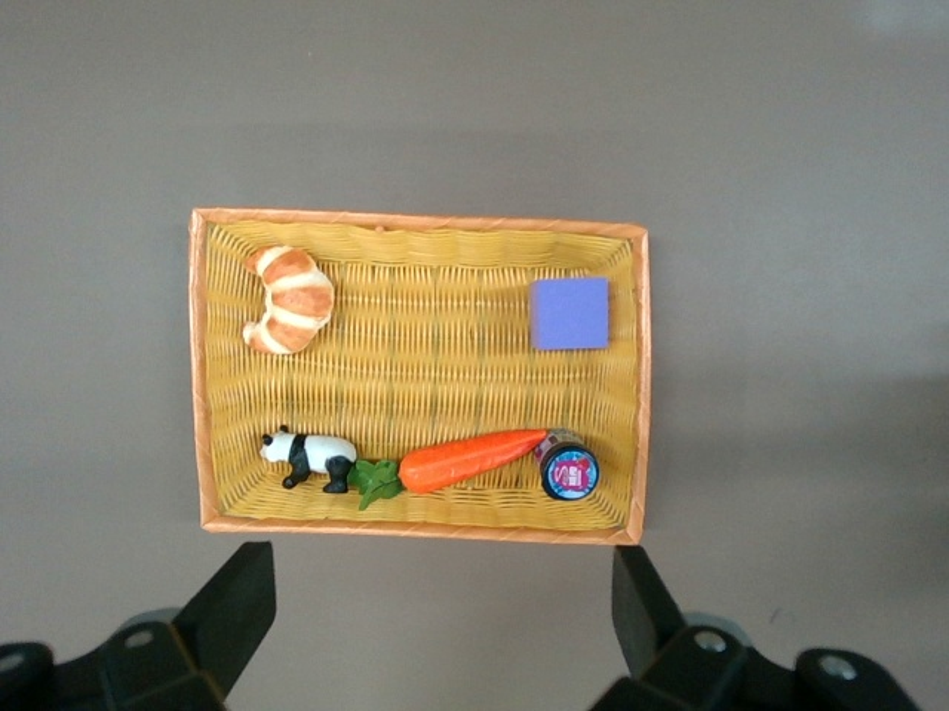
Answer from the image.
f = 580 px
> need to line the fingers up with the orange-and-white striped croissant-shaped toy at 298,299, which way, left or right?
Left!
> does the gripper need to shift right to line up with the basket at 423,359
No
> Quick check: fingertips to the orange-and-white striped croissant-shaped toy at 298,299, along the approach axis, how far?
34.6 centimeters or so.
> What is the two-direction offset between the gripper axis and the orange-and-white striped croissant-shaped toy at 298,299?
It's 14.8 centimeters left and 8.6 centimeters up.
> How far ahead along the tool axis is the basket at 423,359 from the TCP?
Roughly 39.8 centimeters.
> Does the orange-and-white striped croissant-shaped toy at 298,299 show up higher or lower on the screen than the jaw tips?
The orange-and-white striped croissant-shaped toy at 298,299 is higher in the frame.
